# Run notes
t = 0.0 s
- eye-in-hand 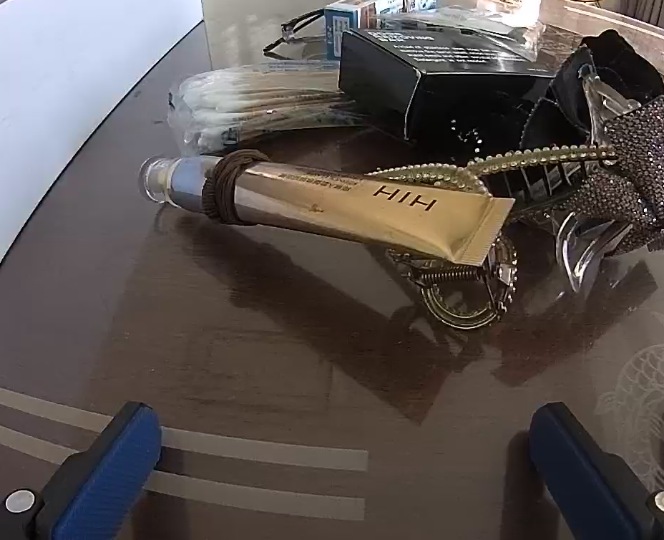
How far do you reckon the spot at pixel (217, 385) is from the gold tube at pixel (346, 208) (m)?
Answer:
0.052 metres
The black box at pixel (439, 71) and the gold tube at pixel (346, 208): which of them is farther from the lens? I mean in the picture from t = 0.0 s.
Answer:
the black box
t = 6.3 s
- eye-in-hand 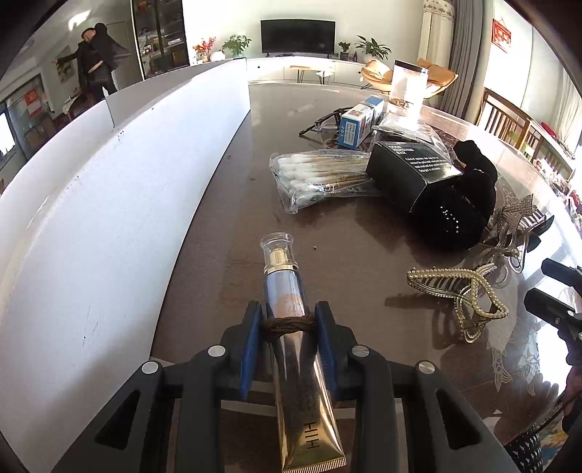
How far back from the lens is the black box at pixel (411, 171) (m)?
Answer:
0.142 metres
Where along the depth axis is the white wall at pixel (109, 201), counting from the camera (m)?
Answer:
0.078 metres
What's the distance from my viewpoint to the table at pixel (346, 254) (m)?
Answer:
0.142 metres
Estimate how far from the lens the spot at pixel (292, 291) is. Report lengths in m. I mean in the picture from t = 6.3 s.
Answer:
0.109 metres
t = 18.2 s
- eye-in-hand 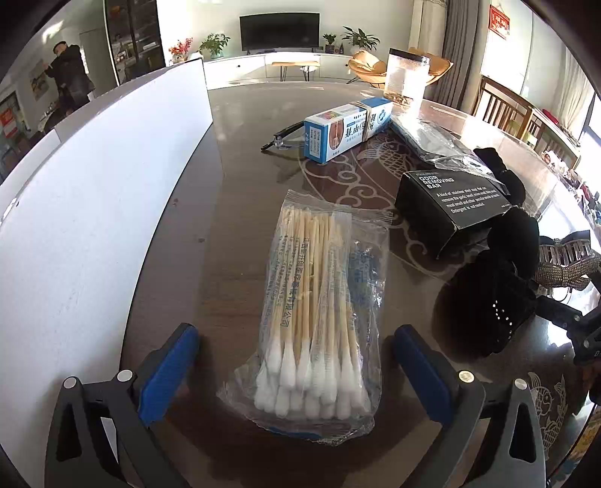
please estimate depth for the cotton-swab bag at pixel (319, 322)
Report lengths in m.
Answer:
0.089 metres
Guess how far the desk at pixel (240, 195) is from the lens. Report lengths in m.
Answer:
0.167 metres
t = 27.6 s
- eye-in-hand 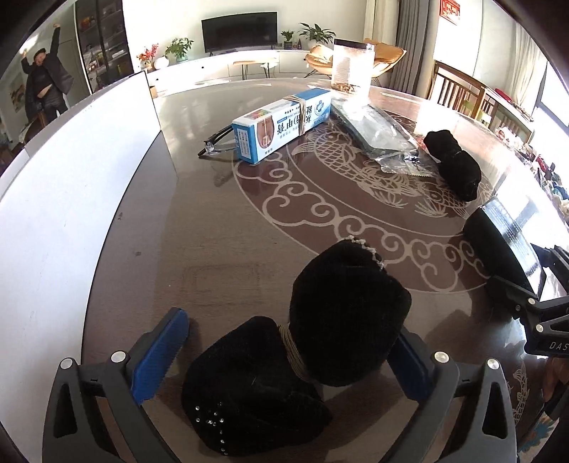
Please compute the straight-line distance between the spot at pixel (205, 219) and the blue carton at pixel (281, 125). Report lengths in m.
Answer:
0.116 metres
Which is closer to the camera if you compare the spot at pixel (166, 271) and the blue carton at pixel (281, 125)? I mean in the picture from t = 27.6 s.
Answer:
the spot at pixel (166, 271)
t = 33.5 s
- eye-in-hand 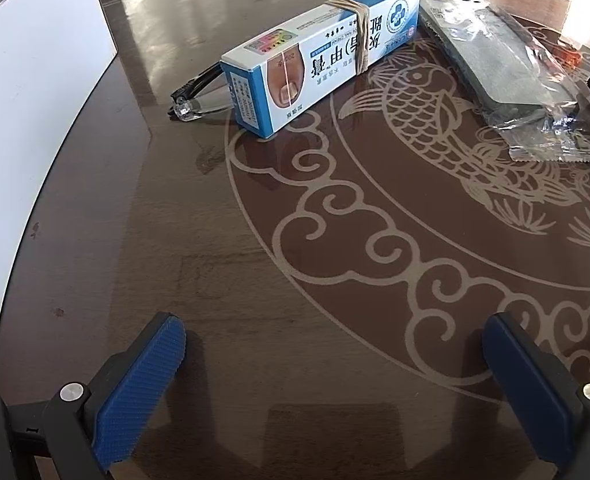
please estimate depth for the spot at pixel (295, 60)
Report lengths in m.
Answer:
0.147 metres
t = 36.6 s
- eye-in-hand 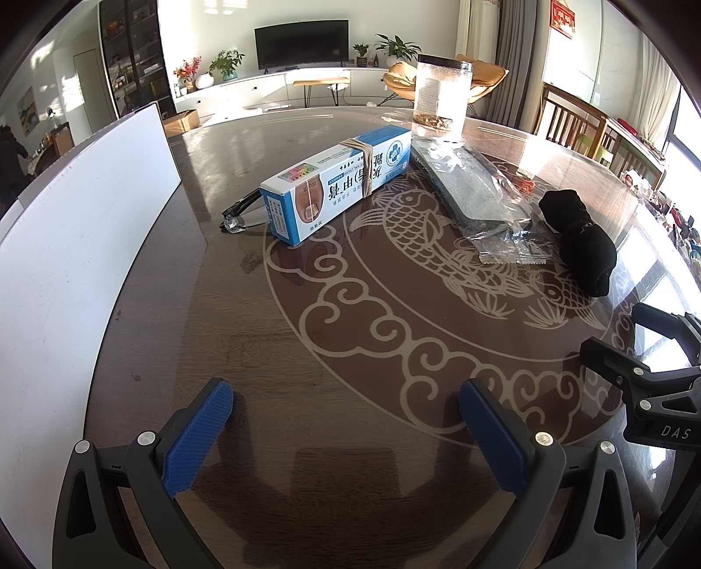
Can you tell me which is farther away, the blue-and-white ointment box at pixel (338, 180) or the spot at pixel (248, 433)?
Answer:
the blue-and-white ointment box at pixel (338, 180)
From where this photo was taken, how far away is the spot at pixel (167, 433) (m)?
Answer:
0.065 metres
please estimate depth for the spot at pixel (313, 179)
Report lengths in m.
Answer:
0.145 metres
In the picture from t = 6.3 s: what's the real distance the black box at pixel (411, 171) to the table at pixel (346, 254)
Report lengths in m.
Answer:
0.084 metres
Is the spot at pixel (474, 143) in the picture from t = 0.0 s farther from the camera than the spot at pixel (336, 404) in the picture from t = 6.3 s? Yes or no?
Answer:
yes
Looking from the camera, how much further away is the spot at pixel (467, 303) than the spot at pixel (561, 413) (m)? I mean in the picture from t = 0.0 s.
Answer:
0.034 metres
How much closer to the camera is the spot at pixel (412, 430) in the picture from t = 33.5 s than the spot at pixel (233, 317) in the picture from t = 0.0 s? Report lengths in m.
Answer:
0.020 metres
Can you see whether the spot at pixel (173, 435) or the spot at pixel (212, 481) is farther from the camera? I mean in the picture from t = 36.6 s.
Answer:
the spot at pixel (212, 481)
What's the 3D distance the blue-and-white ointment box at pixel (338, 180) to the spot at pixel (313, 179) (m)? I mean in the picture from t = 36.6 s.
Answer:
0.023 metres
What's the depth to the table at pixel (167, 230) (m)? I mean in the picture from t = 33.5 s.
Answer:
0.145 metres
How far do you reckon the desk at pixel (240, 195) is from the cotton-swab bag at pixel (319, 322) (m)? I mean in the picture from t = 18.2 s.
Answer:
0.119 metres
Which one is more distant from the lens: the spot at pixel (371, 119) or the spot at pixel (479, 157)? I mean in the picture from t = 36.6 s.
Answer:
the spot at pixel (371, 119)
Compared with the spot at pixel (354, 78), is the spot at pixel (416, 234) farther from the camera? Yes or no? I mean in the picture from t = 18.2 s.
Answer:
no
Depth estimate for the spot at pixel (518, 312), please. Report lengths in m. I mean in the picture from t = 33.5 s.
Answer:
0.110 metres
